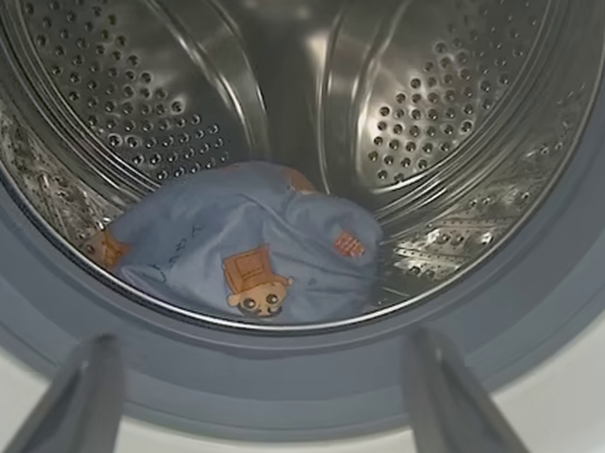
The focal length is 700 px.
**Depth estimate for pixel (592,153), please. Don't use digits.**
Twenty-nine centimetres.

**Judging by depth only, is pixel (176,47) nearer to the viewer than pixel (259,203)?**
No.

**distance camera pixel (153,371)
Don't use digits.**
Thirty-two centimetres.

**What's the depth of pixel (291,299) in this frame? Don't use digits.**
Forty-three centimetres.

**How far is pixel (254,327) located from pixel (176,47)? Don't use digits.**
Twenty-six centimetres.

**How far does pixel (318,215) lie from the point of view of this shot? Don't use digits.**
Forty-four centimetres.

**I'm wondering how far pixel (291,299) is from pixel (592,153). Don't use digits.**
Twenty centimetres.

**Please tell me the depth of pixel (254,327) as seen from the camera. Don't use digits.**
Thirty-nine centimetres.

